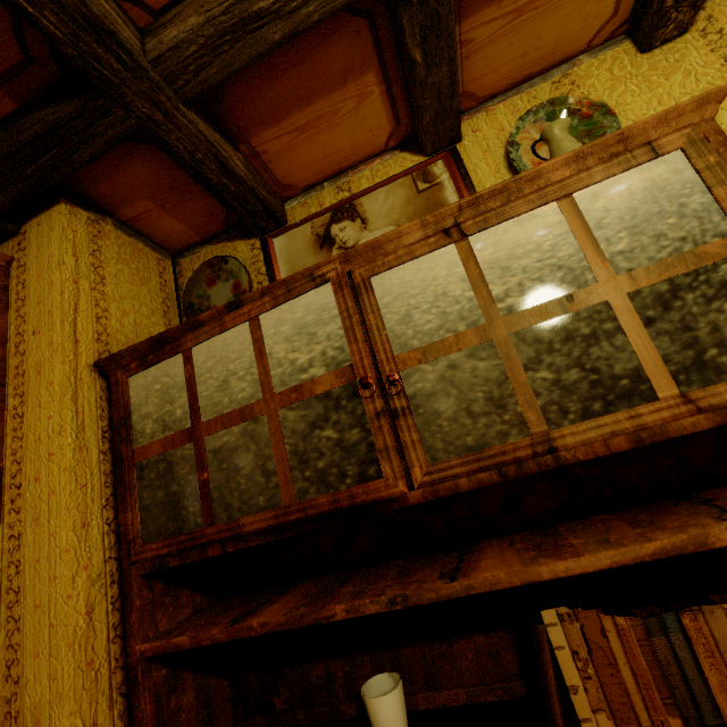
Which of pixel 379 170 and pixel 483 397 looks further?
pixel 379 170

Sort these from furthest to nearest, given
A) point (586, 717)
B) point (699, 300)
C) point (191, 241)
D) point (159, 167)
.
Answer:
point (191, 241)
point (159, 167)
point (586, 717)
point (699, 300)

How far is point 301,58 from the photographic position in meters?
1.19

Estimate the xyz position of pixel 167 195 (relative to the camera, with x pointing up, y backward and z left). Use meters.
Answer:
(0.71, -1.54, 0.83)

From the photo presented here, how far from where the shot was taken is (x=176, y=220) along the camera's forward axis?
1.67 metres

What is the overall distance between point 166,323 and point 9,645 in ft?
3.78

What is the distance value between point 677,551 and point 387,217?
4.53 ft

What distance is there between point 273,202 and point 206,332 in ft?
2.66

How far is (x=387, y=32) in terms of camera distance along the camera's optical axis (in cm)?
118

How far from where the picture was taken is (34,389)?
116cm

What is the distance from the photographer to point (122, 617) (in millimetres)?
1056

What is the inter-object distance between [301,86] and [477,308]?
1.04 m

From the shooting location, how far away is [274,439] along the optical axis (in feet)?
3.08

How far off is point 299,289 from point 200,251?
113 centimetres

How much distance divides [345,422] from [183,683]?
0.95 m

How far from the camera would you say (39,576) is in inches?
39.1

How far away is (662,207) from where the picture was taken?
32.1 inches

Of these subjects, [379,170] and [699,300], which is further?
[379,170]

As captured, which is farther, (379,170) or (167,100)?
(379,170)

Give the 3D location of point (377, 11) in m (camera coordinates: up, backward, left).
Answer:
(1.09, -1.12, -0.04)

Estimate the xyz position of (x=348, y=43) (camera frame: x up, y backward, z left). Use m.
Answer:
(1.04, -1.18, 0.05)

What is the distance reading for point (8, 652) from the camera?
38.1 inches

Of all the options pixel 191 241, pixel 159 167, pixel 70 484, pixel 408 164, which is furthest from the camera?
pixel 191 241
